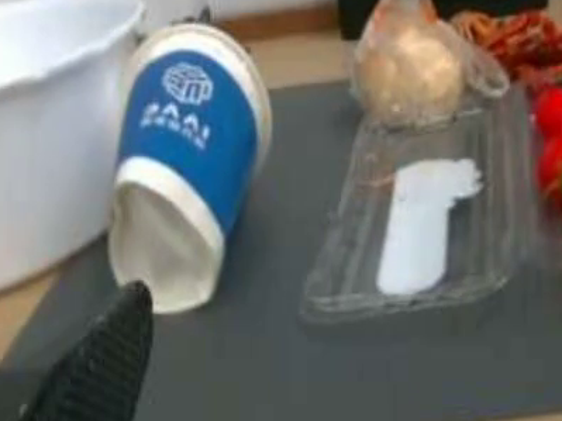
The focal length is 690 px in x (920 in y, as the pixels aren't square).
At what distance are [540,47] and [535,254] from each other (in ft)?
0.87

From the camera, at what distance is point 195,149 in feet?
1.19

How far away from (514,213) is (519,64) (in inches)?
9.30

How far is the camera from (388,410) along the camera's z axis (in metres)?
0.27

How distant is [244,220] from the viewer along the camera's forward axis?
437 millimetres

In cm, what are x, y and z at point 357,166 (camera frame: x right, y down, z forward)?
(5.0, -2.1, 44.1)

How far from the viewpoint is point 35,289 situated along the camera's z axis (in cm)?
42.7

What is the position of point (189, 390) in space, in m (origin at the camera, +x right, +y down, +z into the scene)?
(-0.040, 0.061, 0.315)

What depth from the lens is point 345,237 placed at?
15.11 inches

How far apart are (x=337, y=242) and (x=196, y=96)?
0.319 ft

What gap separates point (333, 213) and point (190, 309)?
10.1 centimetres

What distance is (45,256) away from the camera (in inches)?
17.04

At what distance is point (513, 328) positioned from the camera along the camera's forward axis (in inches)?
11.60

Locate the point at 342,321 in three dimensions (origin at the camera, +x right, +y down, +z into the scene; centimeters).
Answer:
(3.0, 4.0, 32.7)

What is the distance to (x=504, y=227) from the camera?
0.33 meters

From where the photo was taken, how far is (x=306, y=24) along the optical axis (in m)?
0.80
